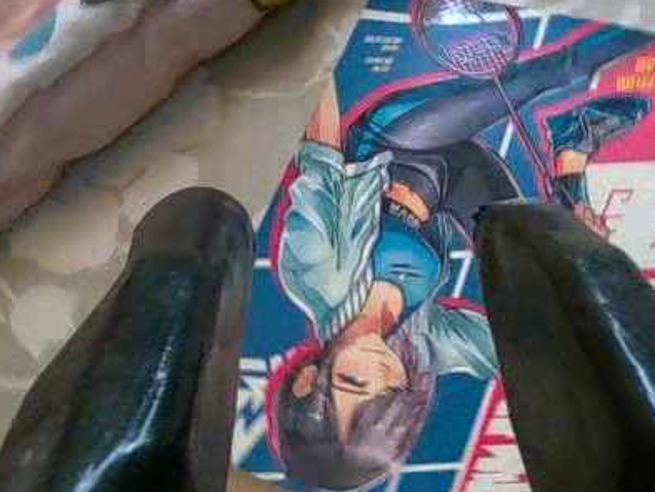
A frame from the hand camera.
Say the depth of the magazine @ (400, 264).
about 23.5 cm
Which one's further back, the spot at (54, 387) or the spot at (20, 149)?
the spot at (20, 149)
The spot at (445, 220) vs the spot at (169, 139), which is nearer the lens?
the spot at (445, 220)
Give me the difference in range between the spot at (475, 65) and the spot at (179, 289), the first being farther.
about 19.1 cm
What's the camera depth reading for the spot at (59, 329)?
about 26.5 cm
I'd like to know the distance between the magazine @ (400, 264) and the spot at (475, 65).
about 9.0 cm
